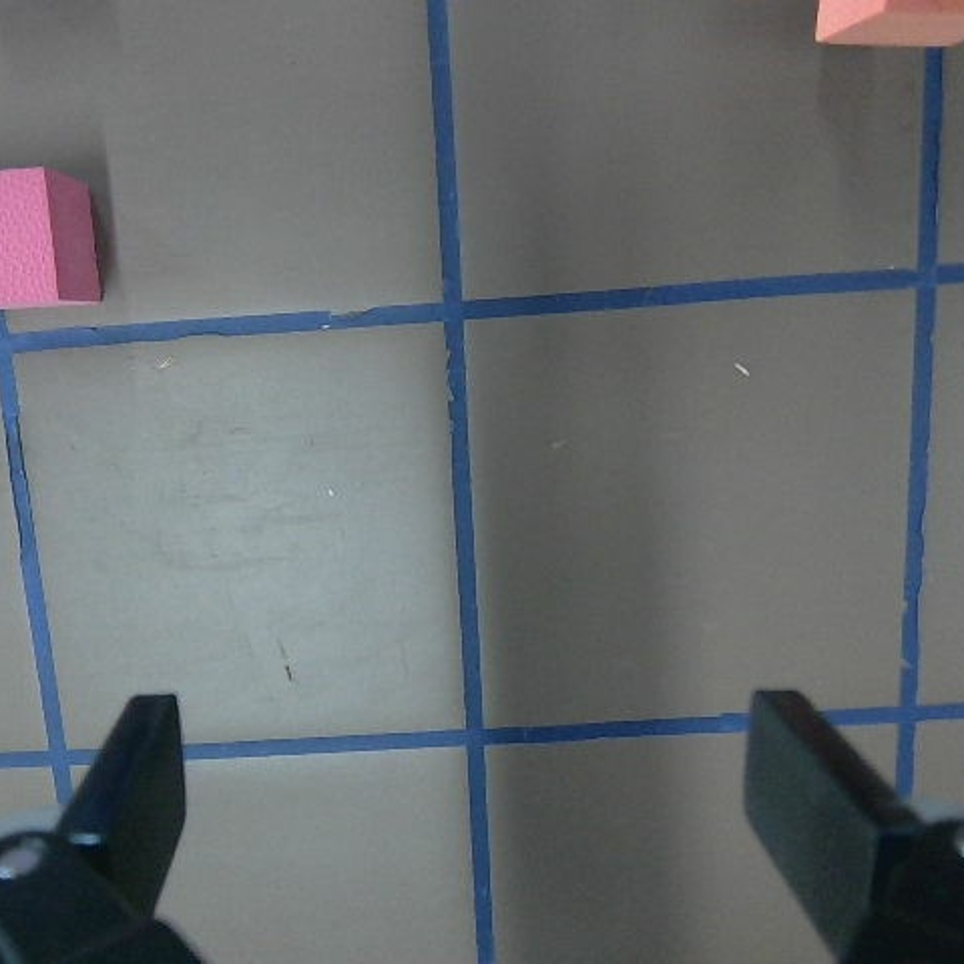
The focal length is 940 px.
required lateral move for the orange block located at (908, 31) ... right
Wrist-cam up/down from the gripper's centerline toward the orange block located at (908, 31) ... up
